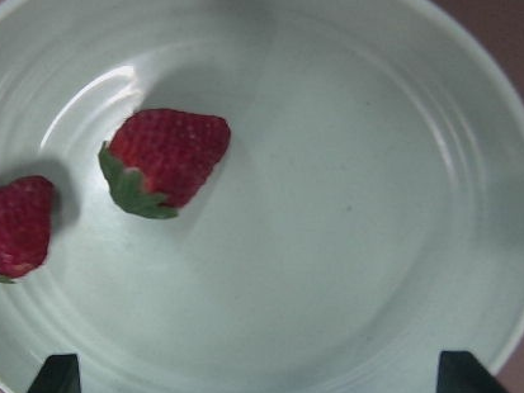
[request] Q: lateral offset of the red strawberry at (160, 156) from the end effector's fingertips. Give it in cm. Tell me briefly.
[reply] From here, 2.7 cm left.
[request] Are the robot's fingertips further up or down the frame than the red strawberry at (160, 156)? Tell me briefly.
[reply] In the frame, the robot's fingertips appear further down.
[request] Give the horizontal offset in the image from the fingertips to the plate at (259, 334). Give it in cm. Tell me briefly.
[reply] It's 0.4 cm right.
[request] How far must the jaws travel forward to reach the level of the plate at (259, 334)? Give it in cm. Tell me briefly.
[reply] 6.2 cm in the pointing direction.
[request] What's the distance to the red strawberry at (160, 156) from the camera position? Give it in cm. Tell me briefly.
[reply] The depth is 16.2 cm.
